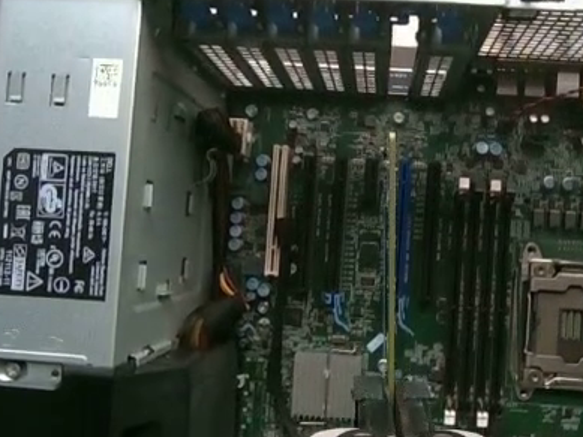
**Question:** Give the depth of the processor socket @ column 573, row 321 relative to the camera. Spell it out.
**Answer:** Three hundred sixty-five millimetres

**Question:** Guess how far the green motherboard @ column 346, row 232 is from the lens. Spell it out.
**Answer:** Three hundred ninety-three millimetres

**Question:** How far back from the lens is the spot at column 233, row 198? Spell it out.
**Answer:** Four hundred three millimetres

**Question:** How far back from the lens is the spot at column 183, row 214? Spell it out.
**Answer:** Three hundred forty-two millimetres

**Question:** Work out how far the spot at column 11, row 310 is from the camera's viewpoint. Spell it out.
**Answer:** Two hundred seventy millimetres

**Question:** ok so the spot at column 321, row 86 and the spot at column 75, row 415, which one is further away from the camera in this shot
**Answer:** The spot at column 321, row 86

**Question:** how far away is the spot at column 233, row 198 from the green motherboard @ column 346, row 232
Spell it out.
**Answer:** Eighty millimetres

